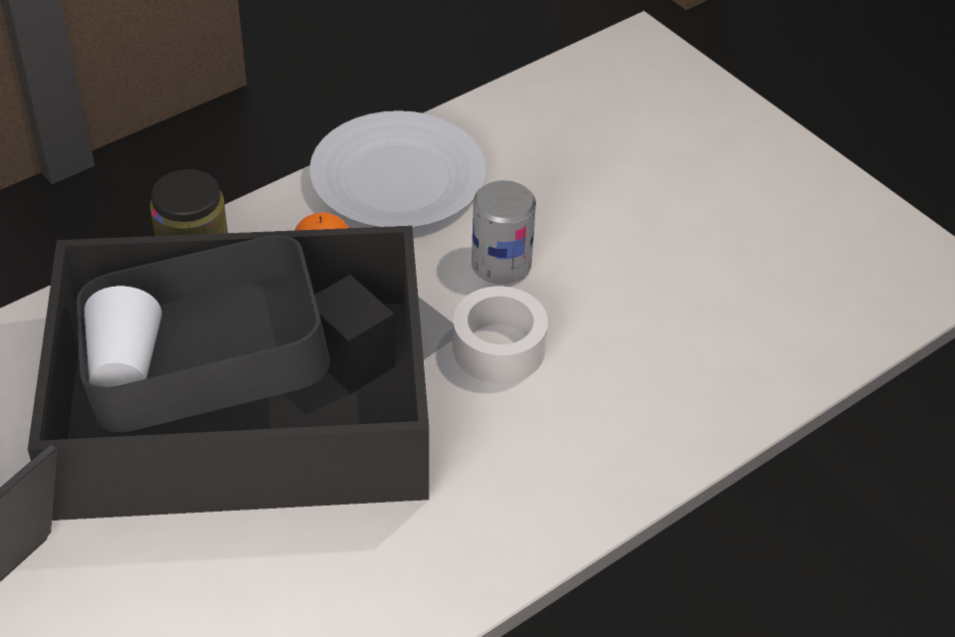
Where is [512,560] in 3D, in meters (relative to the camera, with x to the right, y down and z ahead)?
(0.037, 0.251, 1.620)

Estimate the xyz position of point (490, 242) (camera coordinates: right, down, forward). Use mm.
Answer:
(16, -90, 1842)

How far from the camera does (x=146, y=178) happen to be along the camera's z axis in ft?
10.630

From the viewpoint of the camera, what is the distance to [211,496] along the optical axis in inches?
64.26

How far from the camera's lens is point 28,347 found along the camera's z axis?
1805 millimetres

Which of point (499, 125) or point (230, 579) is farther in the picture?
point (499, 125)

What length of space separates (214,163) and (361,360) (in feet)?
5.373

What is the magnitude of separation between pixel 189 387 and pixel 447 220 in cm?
50.3

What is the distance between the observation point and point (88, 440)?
5.122ft

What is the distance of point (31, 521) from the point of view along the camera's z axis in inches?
60.73

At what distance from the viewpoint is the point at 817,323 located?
6.110 feet

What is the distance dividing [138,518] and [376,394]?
29.8cm

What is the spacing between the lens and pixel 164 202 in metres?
1.826

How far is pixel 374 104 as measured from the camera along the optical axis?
11.238 feet

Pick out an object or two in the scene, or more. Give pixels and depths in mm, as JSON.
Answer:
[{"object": "bin", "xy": [214, 326], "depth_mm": 1716}]

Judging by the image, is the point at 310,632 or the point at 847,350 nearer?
the point at 310,632

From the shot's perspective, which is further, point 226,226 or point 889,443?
point 889,443

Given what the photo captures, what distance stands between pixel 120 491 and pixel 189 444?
0.105 m
